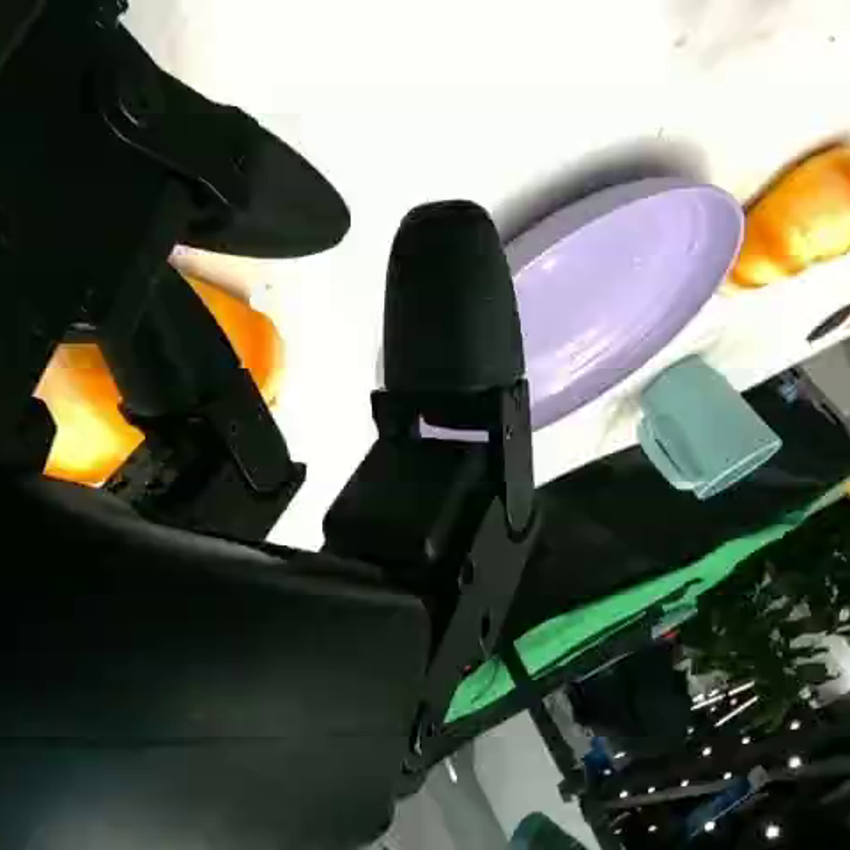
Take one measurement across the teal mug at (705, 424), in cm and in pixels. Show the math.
Actual size ≈ 8.7 cm
Opposite edges: (657, 468), (740, 394)
Size in the image = √((740 − 657)² + (468 − 394)²) = 111 px
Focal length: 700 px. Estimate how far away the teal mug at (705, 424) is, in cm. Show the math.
Distance = focal length × actual size ÷ size in the image = 700 × 8.7 ÷ 111 = 54.9 cm
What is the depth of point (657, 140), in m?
0.292
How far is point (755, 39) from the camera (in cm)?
26.8
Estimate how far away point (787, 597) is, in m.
3.987
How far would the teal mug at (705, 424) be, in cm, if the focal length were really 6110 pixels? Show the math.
Distance = focal length × actual size ÷ size in the image = 6110 × 8.7 ÷ 111 = 478.9 cm
